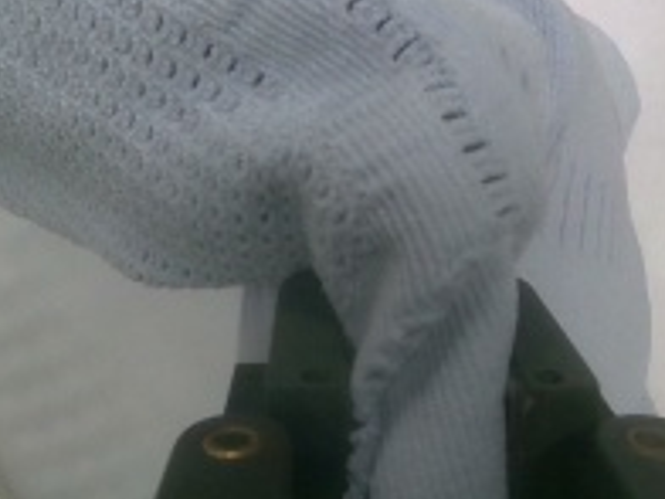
Give me the direct distance from the spot at pixel x=497, y=402 to the spot at pixel x=324, y=120. In centimetres, please. Leave out the unit.
Answer:
3.8
The spot at pixel x=324, y=120: less than 5 cm from camera? (yes/no)
Answer:
No
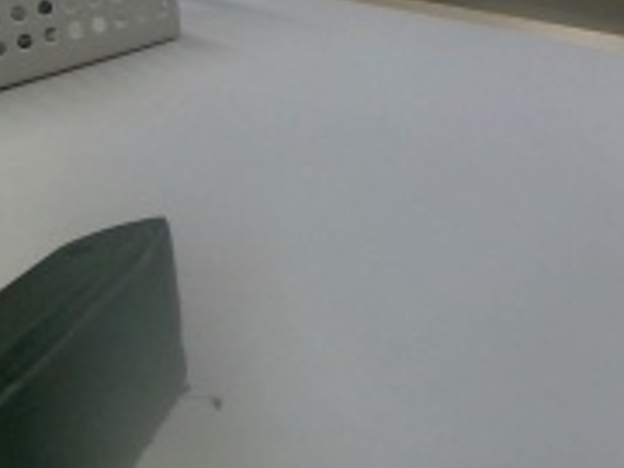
Give me the direct distance from the spot at pixel x=130, y=251 to the spot at pixel x=105, y=442. In centimetres, please. Leave out the unit.
Answer:
1.8
The spot at pixel x=105, y=442: less than 13 cm from camera? (yes/no)
Answer:
Yes
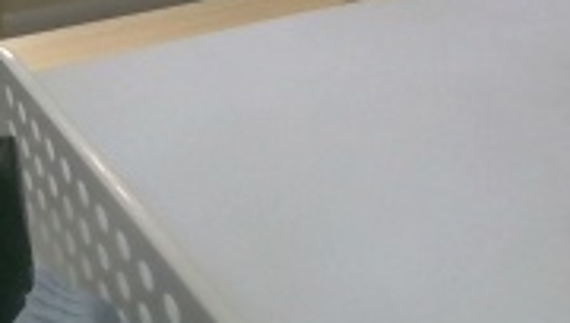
Give me the direct distance from the spot at pixel x=375, y=232 to the spot at pixel x=394, y=169. In centimetres, please. Leave out the unit.
Answer:
5.6
The spot at pixel x=305, y=96: less than 29 cm from camera? (yes/no)
Answer:
No
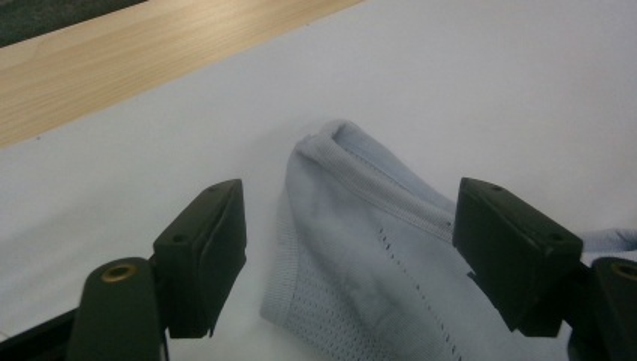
Give me the direct distance from the spot at pixel x=233, y=343 to the spot at pixel x=57, y=109. In centimetres, please. Leave out the unit.
Answer:
20.8
The spot at pixel x=320, y=97: less than 14 cm from camera? (yes/no)
Answer:
No
